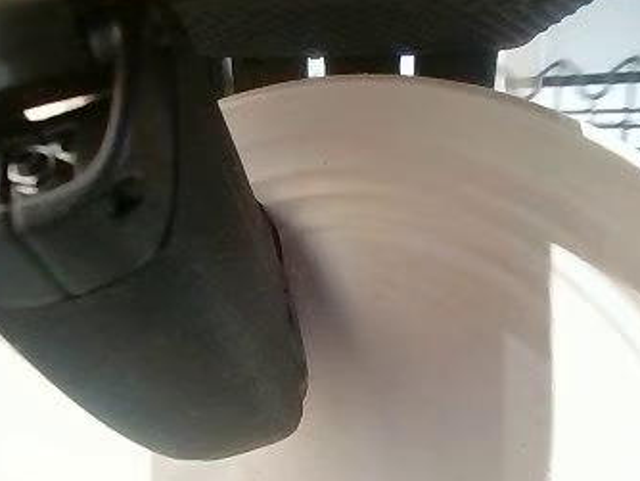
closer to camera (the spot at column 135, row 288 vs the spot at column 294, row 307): the spot at column 135, row 288
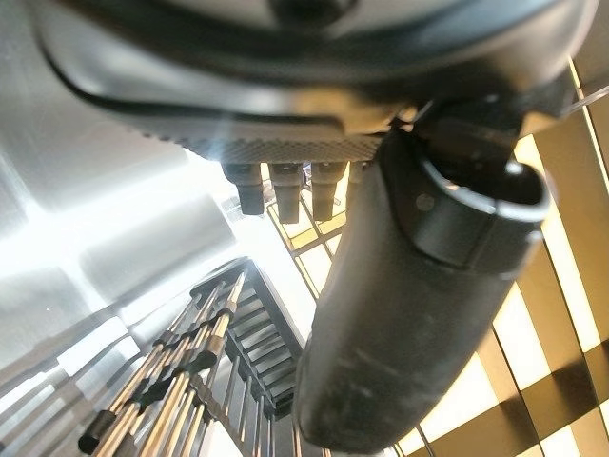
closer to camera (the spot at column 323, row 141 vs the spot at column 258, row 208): the spot at column 323, row 141
